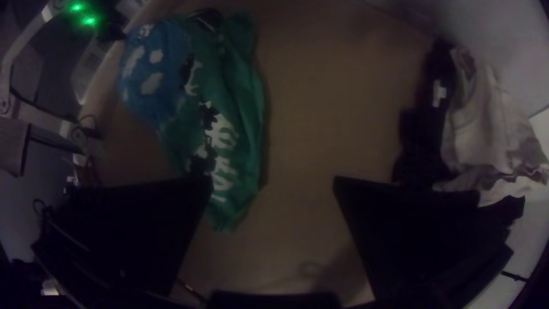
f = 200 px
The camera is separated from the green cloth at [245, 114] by 326 mm.
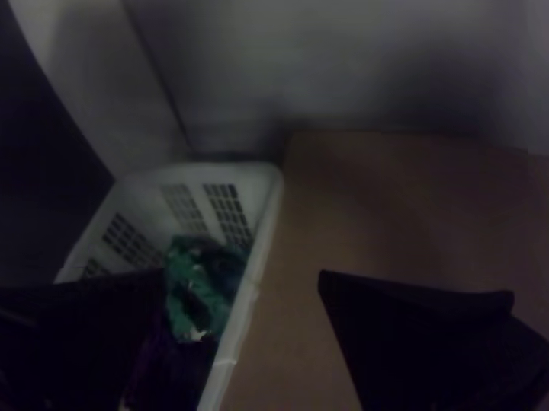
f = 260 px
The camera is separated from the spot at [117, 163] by 995 mm.
